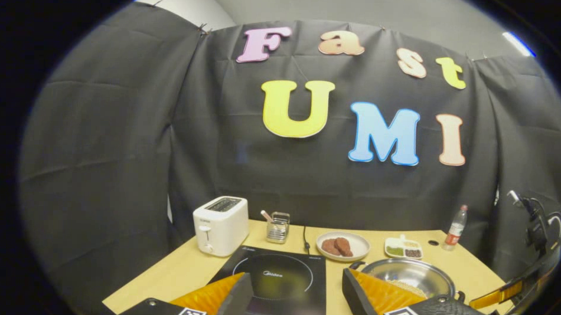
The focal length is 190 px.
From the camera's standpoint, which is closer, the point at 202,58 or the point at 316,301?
the point at 316,301

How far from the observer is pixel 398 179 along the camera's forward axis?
821 mm

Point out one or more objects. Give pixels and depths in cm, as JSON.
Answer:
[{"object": "pot", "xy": [408, 275], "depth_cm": 38.4}, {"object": "cooktop", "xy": [281, 286], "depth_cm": 35.7}]

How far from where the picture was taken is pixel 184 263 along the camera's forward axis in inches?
18.71

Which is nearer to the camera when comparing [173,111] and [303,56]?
[303,56]

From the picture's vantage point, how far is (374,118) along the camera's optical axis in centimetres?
84.0

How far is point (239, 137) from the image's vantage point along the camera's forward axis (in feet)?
3.09

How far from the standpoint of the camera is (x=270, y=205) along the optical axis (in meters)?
0.93

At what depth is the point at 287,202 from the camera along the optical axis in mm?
913

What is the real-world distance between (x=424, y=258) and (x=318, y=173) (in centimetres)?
66.1

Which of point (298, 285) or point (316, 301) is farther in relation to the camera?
point (298, 285)

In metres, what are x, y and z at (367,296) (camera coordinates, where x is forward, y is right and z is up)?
(0.080, 0.055, -0.100)

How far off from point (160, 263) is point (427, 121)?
4.609ft

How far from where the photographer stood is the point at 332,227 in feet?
2.89

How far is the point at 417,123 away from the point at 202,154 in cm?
117.0

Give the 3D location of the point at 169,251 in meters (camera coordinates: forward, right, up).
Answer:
(0.860, -0.697, -0.605)

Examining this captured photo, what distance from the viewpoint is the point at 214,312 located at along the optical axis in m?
0.07

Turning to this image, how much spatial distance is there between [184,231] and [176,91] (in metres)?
0.99
